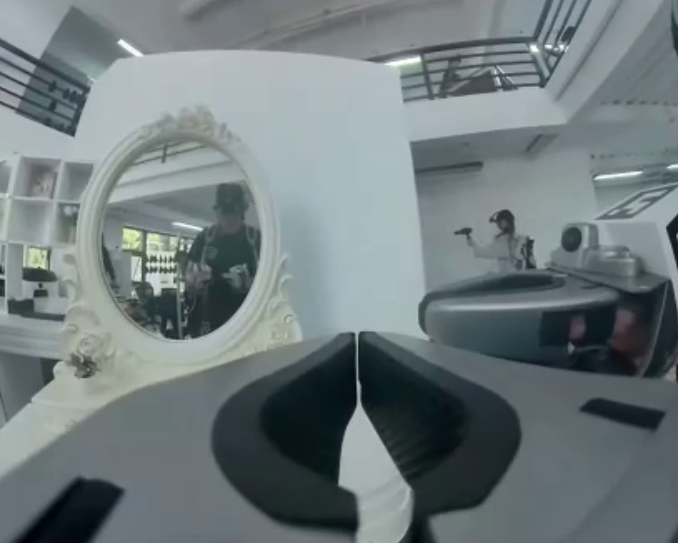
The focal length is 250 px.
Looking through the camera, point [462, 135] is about 218 centimetres away.
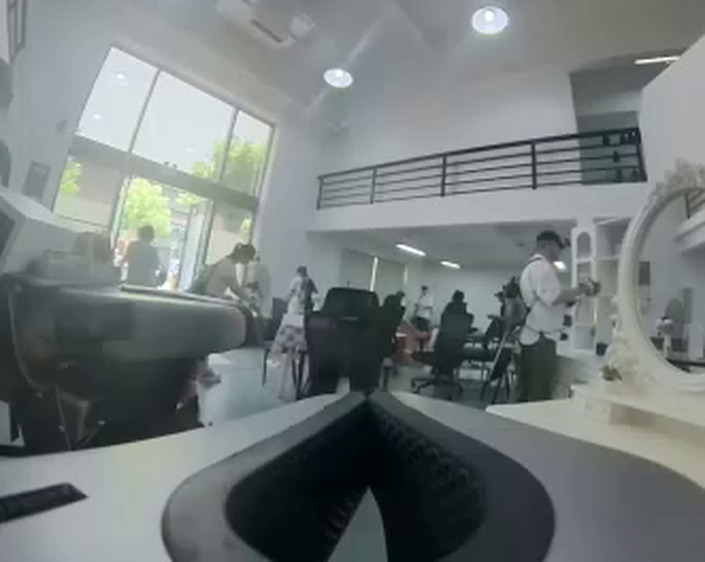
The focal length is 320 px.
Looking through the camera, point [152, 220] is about 499 centimetres away.
